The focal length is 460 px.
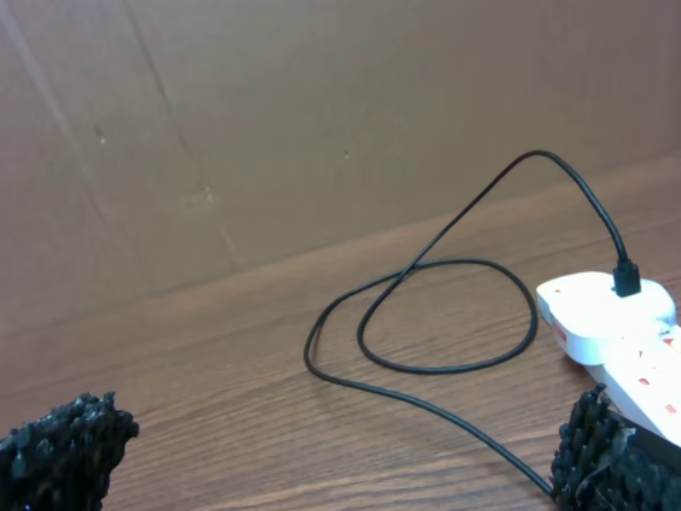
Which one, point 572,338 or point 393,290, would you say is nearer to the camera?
point 572,338

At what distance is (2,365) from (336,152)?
1.726 feet

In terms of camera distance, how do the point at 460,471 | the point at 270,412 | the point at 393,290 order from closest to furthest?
1. the point at 460,471
2. the point at 270,412
3. the point at 393,290

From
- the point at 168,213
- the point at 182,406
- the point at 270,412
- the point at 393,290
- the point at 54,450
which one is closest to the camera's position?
the point at 54,450

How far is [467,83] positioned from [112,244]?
516 millimetres

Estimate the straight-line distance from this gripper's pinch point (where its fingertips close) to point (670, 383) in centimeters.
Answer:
25.4

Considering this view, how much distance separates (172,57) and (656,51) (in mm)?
583

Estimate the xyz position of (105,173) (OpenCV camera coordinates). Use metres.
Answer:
(-0.304, -0.106, 0.596)

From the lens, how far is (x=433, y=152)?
1.952 feet

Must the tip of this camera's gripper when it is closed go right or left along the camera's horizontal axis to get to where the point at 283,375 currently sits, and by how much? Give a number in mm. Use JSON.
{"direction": "left", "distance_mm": 53}

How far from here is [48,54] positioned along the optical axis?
1.757ft

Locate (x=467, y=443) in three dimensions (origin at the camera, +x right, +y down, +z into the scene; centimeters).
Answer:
(8.4, 12.4, 30.2)

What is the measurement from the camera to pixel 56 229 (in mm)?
626

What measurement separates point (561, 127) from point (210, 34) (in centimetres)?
44.7

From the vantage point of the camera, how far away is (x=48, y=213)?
61.6 centimetres

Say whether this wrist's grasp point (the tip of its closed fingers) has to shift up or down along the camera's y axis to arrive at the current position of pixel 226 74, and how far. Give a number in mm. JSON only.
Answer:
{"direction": "up", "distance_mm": 251}

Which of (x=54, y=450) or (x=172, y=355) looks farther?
(x=172, y=355)

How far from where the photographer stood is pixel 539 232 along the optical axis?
1.686 ft

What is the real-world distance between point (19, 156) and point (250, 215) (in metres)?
0.30

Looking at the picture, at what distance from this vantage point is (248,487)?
322 mm

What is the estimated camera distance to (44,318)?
2.239 feet

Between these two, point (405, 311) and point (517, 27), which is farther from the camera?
point (517, 27)

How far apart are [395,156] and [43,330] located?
56.7 centimetres

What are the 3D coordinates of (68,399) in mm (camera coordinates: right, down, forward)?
(-289, 153, 489)

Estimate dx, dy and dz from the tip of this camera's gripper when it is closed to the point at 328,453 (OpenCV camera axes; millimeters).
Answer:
(-9, 107, 233)

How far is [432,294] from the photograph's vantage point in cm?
46.7

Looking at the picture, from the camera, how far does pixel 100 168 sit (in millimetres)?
593
